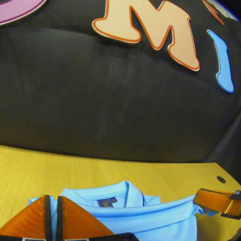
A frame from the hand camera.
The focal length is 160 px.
Input: How far do you reckon pixel [90, 51] is from the black cloth wall seen at [56, 101] in centimetres?
Output: 13.8
Input: Which has the lower depth value, pixel [90, 51] or pixel [177, 167]?
Output: pixel [90, 51]
Input: I want to know how far the black cloth wall seen at [56, 101] is from the camera. Report lengths in centimetres.
Output: 28.3
Input: Given pixel [40, 48] and pixel [178, 72], return the one closer to the camera.
Output: pixel [40, 48]
Input: I need the depth offset of pixel [176, 121] relative to pixel [80, 124], please. Report lengths in centimetres.
Output: 9.5
